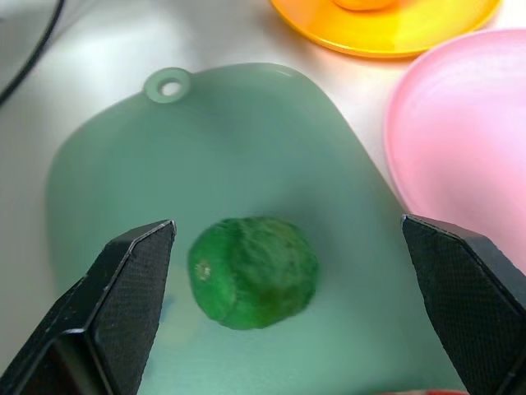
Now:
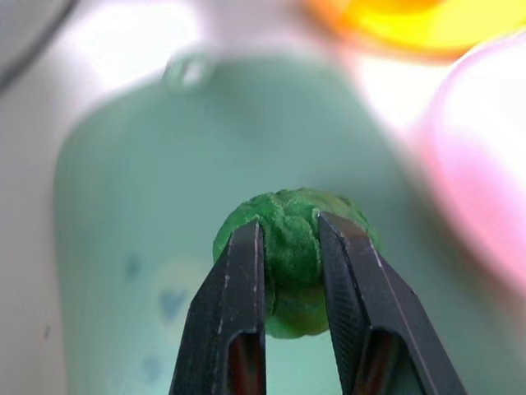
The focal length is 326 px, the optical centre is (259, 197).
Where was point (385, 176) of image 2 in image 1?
[358, 172]
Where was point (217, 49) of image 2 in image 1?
[195, 61]
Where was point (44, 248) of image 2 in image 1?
[45, 261]
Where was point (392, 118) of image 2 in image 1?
[363, 116]
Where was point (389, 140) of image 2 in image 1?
[362, 137]
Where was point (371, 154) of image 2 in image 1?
[345, 151]
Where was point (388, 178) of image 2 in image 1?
[361, 174]
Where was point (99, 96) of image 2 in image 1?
[87, 114]
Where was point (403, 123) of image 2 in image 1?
[373, 120]
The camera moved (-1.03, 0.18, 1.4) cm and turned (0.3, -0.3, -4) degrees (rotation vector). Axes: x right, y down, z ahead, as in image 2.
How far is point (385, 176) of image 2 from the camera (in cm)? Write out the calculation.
In image 1: (358, 172)
Lens distortion: small
Corrected for the turn = (358, 172) rotated by (-0.3, 0.3, 4) degrees = (361, 181)
Shift in x = 361 - 385 = -24 px
Pixels from centre = 361 - 259 = 102 px
Depth = (focal length * move right - pixels from centre * move ahead) / shift = (326 * (-1.03) - 102 * 1.4) / (-24) = (-335.78 - 142.8) / (-24) = -478.58 / (-24) = 19.9 cm
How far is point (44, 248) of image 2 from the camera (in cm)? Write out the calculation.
In image 1: (45, 261)
Lens distortion: small
Corrected for the turn = (45, 261) rotated by (-0.3, 0.3, 4) degrees = (43, 248)
Shift in x = 43 - 44 = -1 px, too small to triangulate
Estimated depth ≈ 19.9 cm
